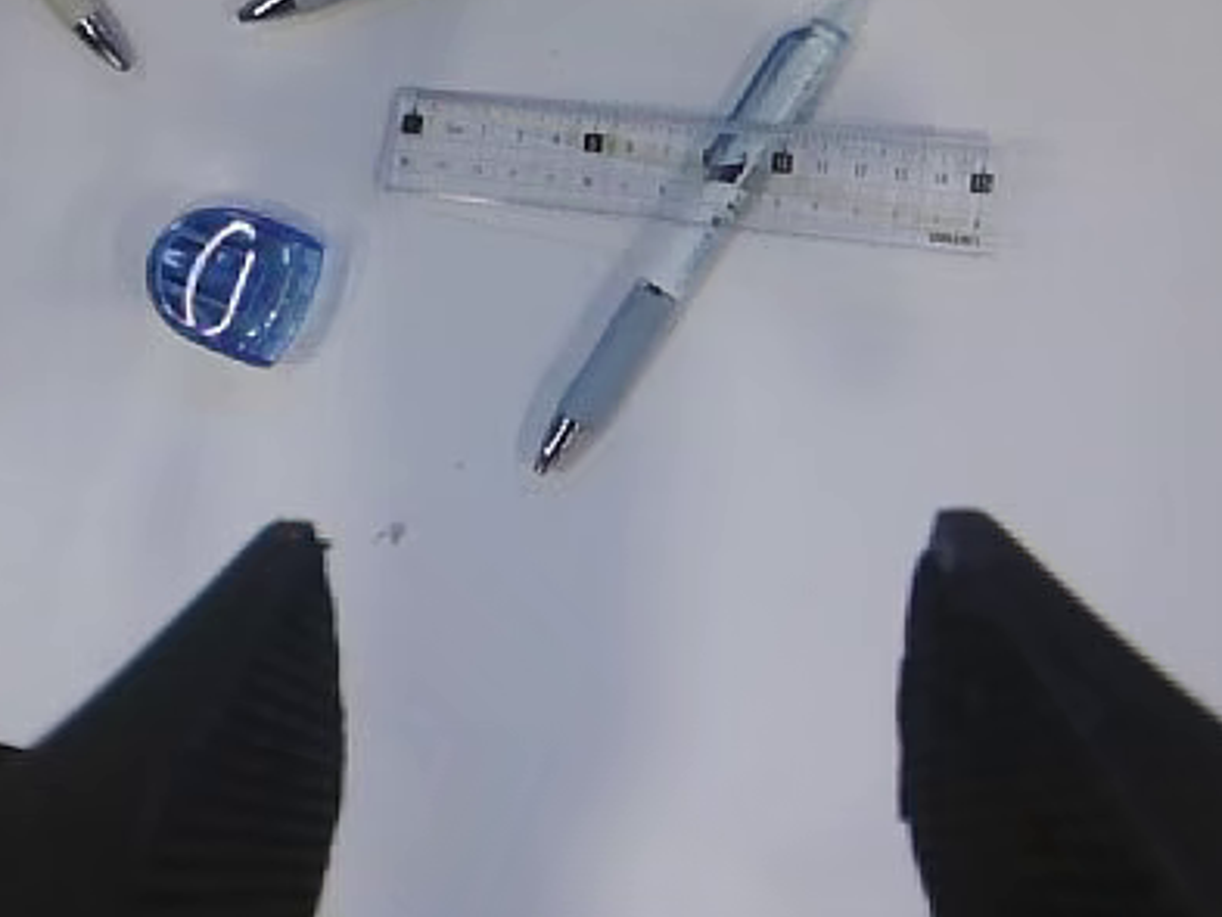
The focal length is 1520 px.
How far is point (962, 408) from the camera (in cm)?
38.8
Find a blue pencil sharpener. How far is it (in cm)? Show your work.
Location: (234, 275)
Endpoints: (154, 250), (312, 309)
Apparent size = sqrt((312 - 154)^2 + (309 - 250)^2) = 169 px
True size ≈ 4.1 cm
Distance from the camera = focal length * true size / apparent size = 1520 * 4.1 / 169 = 36.9 cm
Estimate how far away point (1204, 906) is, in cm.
6.9
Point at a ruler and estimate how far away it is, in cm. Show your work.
Location: (890, 188)
Endpoints: (386, 135), (995, 196)
Apparent size = sqrt((995 - 386)^2 + (196 - 135)^2) = 612 px
True size ≈ 16.1 cm
Distance from the camera = focal length * true size / apparent size = 1520 * 16.1 / 612 = 40.0 cm
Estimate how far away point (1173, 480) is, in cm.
38.3
